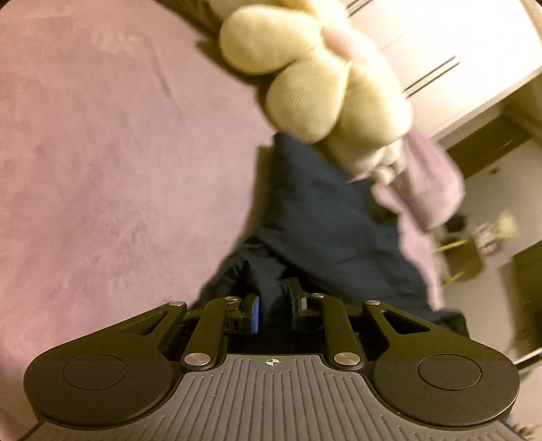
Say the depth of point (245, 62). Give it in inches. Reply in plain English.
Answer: The range from the camera to point (245, 62) is 16.2 inches.
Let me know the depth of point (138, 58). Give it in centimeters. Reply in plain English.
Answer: The z-distance from the camera to point (138, 58) is 27.8 centimeters.
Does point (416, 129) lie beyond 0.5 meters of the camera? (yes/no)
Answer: yes
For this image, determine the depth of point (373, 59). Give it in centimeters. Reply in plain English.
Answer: Along the camera's viewing axis, point (373, 59) is 44.6 centimeters out.
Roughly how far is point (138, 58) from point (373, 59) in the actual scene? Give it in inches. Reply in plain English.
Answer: The Euclidean distance from point (138, 58) to point (373, 59) measures 18.7 inches.
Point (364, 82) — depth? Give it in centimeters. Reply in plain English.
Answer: Point (364, 82) appears at a camera distance of 42.3 centimeters.
